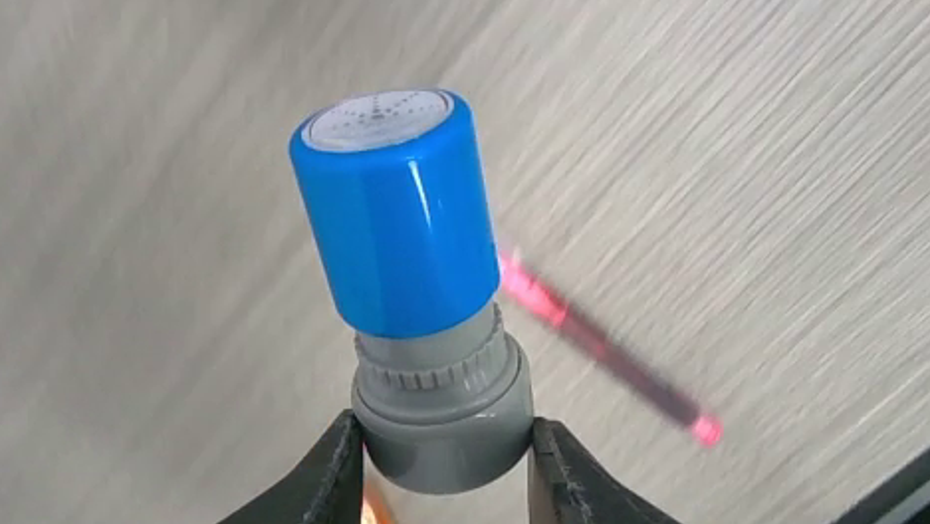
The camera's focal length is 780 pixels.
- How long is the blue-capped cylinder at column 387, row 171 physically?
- 1.5 inches, roughly.
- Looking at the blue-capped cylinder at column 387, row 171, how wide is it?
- Close to 1.1 inches.
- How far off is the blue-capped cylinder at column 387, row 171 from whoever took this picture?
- It's roughly 4.3 inches from the lens.
